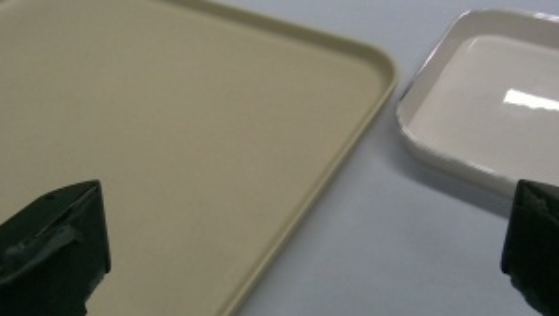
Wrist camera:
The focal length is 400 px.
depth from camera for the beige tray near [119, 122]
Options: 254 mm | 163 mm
254 mm
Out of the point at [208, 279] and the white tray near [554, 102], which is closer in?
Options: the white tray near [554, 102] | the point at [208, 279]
the point at [208, 279]
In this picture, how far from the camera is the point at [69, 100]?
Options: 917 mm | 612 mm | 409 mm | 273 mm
273 mm
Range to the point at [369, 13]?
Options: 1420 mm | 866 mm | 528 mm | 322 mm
322 mm
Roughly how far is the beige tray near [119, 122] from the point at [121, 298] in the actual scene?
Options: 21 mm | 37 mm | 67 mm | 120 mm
120 mm
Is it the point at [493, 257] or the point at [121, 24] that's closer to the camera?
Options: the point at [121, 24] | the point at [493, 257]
the point at [493, 257]
